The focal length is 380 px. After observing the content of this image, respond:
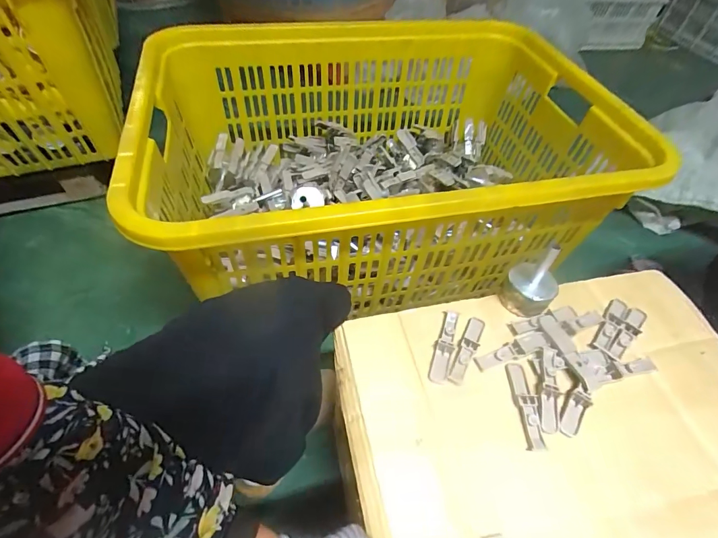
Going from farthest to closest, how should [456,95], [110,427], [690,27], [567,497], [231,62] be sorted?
[690,27] > [456,95] > [231,62] > [567,497] > [110,427]

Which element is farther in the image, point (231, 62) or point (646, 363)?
point (231, 62)

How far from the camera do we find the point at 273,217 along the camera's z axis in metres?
0.432

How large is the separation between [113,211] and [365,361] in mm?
341

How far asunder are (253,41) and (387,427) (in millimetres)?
745

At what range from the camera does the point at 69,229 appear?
905 mm

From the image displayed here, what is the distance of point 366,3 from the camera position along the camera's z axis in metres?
1.382

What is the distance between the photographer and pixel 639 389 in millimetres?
447

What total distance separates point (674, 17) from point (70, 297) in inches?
109.44

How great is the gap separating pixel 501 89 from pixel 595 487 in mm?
955

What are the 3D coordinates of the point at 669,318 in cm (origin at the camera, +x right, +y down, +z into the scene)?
(42.4, 6.7, 51.4)

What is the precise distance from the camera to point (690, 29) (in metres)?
1.903

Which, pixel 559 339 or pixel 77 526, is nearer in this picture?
pixel 77 526

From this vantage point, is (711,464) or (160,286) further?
(160,286)

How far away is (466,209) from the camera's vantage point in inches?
19.27

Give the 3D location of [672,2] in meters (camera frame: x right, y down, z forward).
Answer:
(1.524, -1.297, 1.839)

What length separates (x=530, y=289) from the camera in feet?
1.595

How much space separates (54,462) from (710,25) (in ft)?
8.818

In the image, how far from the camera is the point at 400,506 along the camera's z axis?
1.229 feet

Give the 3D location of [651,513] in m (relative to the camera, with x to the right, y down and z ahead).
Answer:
(0.294, 0.245, 0.377)

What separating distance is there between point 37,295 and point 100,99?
0.439 meters

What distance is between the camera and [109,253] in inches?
34.42

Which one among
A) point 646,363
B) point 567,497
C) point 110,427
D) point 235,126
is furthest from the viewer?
point 235,126
